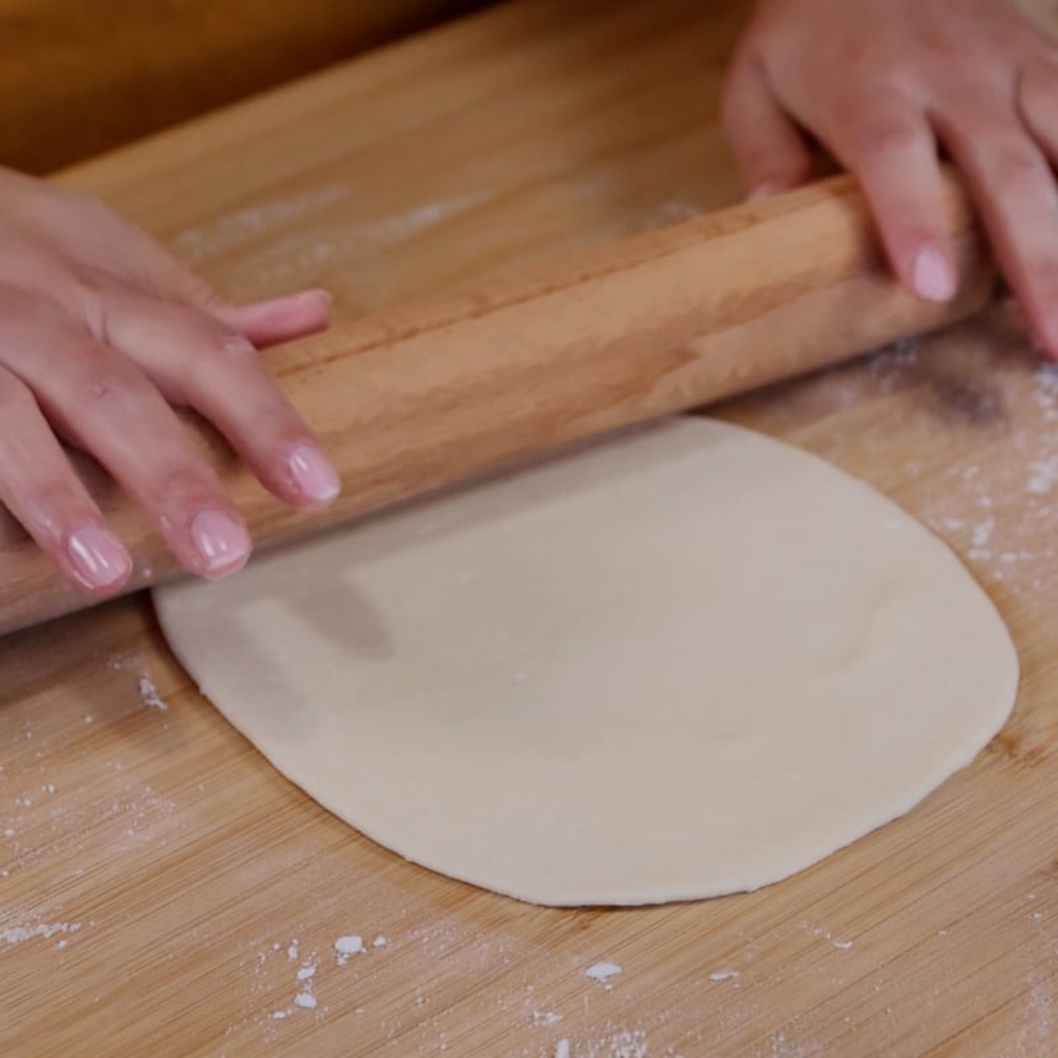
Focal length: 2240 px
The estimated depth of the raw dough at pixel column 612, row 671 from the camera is 20.9 inches.
